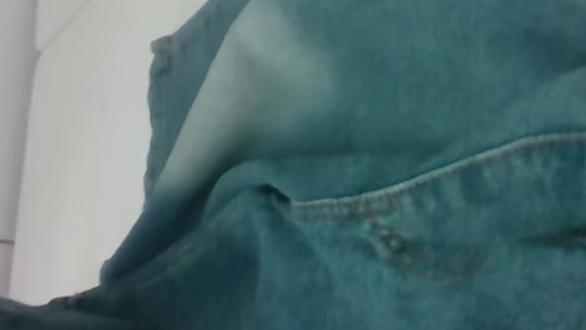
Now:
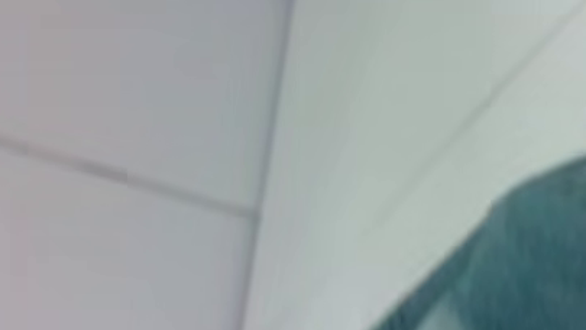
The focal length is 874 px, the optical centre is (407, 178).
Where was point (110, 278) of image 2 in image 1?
out of view
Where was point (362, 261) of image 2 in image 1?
out of view
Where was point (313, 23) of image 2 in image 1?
out of view
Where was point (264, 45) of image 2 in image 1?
out of view
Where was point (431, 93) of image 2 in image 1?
out of view
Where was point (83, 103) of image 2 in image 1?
out of view
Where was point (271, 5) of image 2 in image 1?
out of view
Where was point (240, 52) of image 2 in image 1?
out of view
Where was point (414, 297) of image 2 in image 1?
out of view
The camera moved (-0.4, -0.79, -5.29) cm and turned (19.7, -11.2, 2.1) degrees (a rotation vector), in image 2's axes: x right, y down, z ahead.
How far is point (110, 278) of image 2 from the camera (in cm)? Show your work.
Same point in image 1: out of view, so can't triangulate
Depth ≈ 100.1 cm
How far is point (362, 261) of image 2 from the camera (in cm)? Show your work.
Same point in image 1: out of view, so can't triangulate
Depth ≈ 71.3 cm
